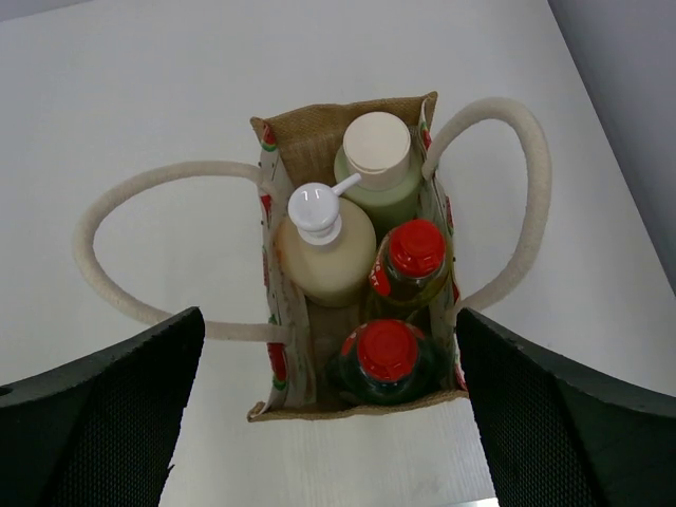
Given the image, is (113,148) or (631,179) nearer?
(631,179)

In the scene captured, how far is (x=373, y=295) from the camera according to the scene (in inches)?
10.78

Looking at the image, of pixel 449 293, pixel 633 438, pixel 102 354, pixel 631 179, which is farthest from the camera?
pixel 631 179

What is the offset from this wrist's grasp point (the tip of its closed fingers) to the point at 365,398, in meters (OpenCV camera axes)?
(0.020, 0.062, 0.092)

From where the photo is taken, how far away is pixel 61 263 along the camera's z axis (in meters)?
0.468

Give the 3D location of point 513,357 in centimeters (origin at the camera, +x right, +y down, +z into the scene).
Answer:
(4.3, 2.5, 10.2)

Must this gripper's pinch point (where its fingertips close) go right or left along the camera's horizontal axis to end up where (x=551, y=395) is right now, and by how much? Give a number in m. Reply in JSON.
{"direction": "right", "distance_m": 0.047}

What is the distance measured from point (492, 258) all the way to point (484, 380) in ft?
1.036

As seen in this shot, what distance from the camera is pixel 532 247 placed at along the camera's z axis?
0.573 feet

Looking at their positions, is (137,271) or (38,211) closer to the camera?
(137,271)

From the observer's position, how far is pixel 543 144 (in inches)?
6.55

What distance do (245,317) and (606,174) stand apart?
15.86 inches

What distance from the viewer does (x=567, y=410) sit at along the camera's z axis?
7.8 cm

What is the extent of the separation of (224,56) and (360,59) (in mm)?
178

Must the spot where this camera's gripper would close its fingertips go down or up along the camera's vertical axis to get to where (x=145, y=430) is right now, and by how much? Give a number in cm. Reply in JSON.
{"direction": "down", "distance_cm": 2.4}

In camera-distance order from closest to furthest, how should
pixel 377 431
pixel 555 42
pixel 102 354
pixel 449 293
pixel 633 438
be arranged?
pixel 633 438 → pixel 102 354 → pixel 449 293 → pixel 377 431 → pixel 555 42

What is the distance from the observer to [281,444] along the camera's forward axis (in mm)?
384

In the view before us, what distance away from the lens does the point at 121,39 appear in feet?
1.853

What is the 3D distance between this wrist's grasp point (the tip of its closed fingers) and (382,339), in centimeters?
6.2

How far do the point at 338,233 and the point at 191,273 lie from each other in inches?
9.36

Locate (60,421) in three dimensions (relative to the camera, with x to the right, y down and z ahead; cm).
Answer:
(-4.9, 2.9, 7.2)

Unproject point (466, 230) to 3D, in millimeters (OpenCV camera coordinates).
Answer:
(132, -27, 426)

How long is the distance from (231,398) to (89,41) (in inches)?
20.83

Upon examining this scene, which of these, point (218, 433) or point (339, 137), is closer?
point (339, 137)

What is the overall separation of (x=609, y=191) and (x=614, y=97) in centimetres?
12.0

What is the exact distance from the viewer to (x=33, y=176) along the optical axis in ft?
1.674

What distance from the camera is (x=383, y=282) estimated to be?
24.9 cm
